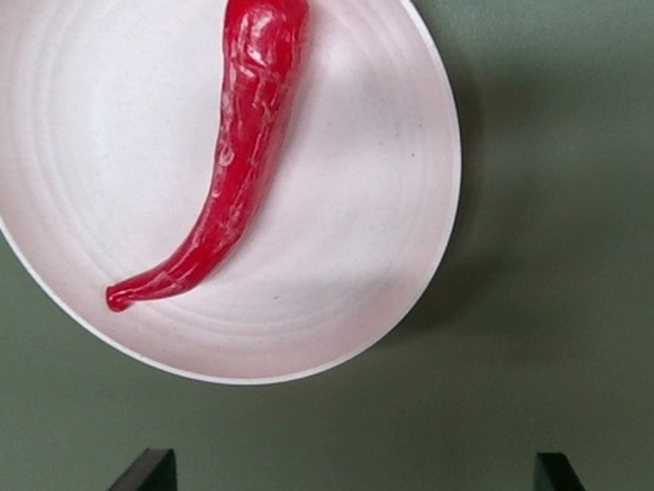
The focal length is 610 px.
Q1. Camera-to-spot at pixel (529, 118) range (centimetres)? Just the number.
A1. 22.6

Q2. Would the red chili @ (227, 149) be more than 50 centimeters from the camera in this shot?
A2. no

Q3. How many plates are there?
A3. Just one plate.

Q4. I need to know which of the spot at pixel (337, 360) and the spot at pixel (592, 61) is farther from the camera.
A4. spot at pixel (337, 360)

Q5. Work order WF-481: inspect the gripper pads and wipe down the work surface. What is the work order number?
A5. The work order number is WF-481.

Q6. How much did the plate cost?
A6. I can't tell the plate's price from a photo.

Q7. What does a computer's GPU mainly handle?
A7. Graphics and parallel calculations.

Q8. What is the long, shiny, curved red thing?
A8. It looks like a red chili pepper.

